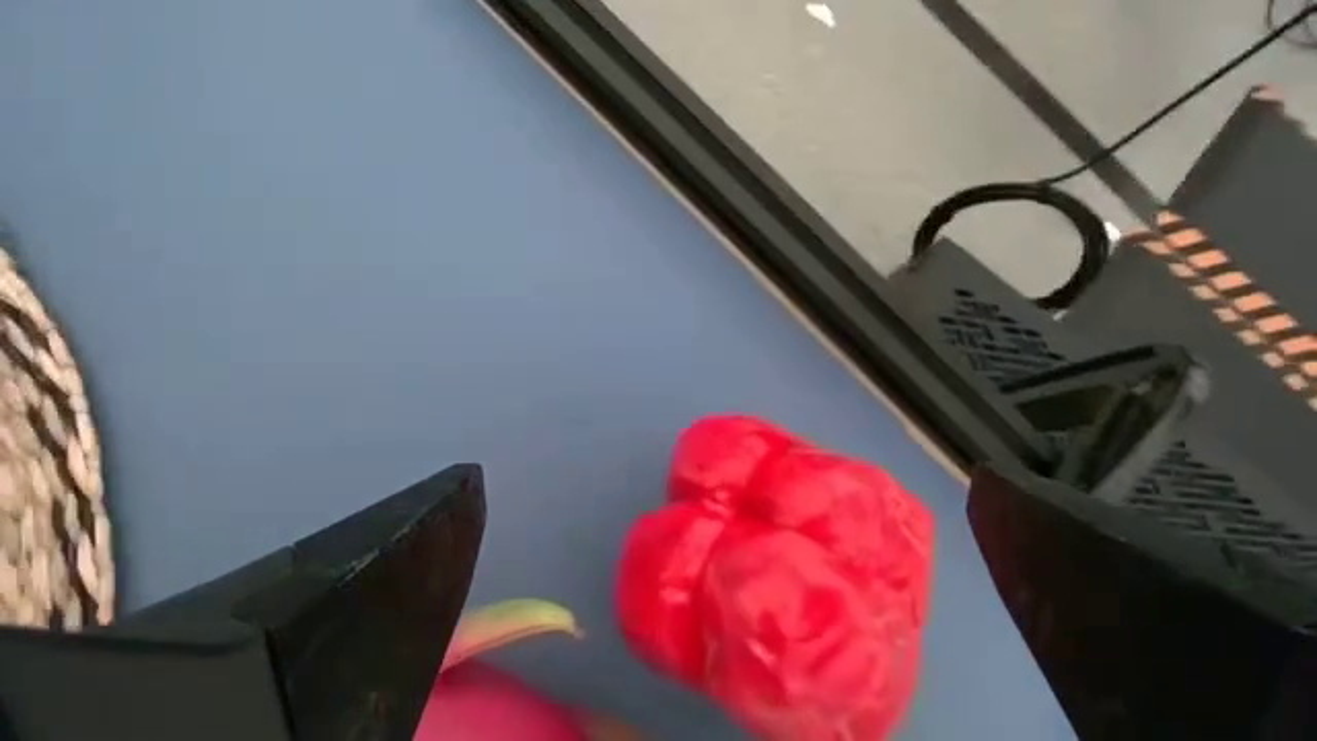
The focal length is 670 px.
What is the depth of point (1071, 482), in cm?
20.3
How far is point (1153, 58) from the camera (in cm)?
149.2
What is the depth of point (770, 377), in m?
0.213
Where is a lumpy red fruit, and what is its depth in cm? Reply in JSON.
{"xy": [782, 567], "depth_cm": 13.0}
